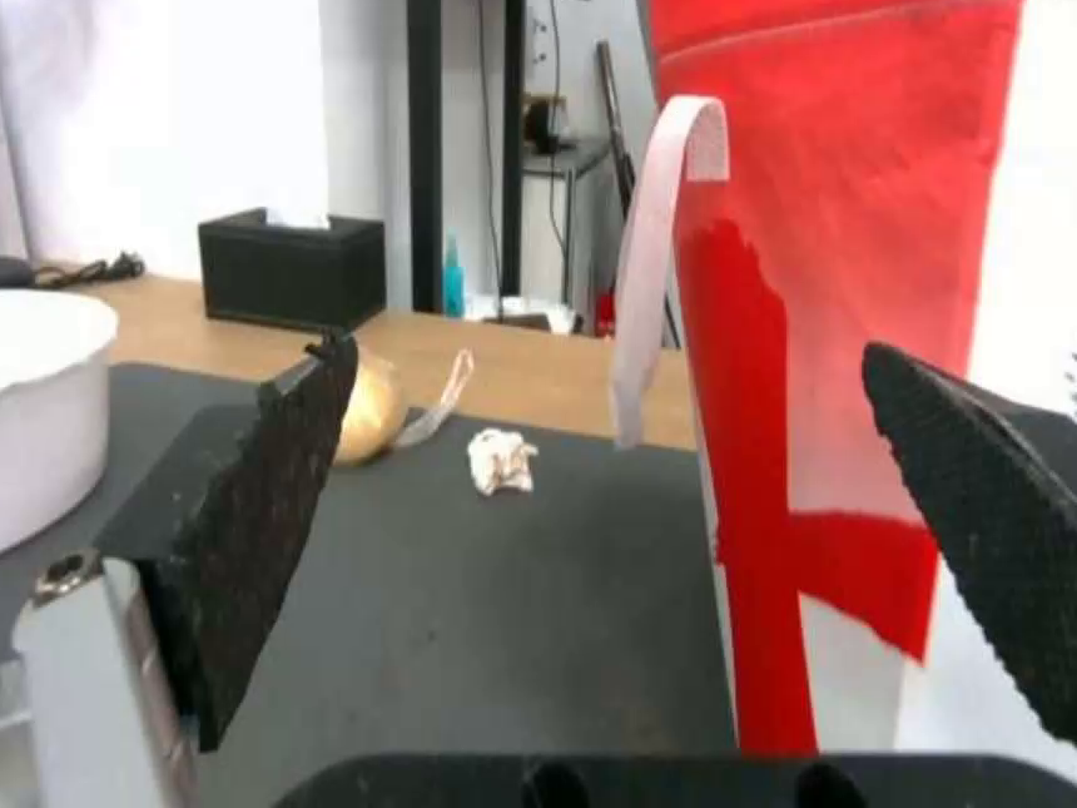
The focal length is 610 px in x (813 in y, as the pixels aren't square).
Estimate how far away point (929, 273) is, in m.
0.166
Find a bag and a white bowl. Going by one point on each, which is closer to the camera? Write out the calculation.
Bag: at (931, 83), depth ≈ 16.3 cm
White bowl: at (33, 346), depth ≈ 51.7 cm
Depths: 16.3 < 51.7
Answer: bag
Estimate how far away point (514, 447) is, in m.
0.517
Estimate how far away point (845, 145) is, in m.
0.183
